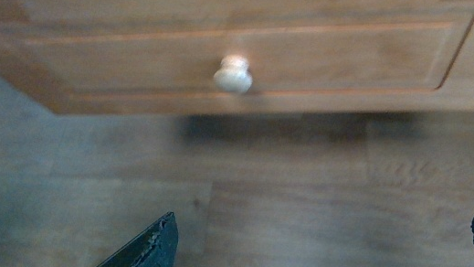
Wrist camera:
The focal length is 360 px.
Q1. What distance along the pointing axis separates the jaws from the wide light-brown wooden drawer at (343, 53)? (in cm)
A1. 15.6 cm

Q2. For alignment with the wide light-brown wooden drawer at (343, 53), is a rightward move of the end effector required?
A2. yes

